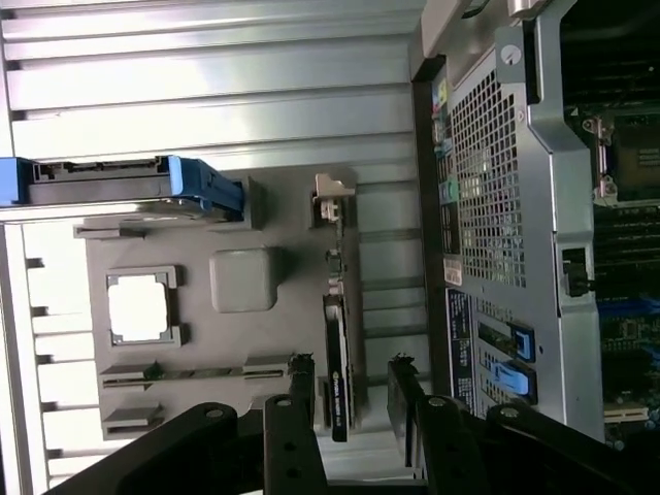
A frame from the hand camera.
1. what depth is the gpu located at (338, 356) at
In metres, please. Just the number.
0.255
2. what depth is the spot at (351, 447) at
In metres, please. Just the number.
0.341
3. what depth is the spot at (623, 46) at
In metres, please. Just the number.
0.309
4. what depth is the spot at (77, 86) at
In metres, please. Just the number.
0.329
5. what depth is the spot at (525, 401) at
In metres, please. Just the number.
0.200
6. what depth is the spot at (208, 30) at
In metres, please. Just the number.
0.326
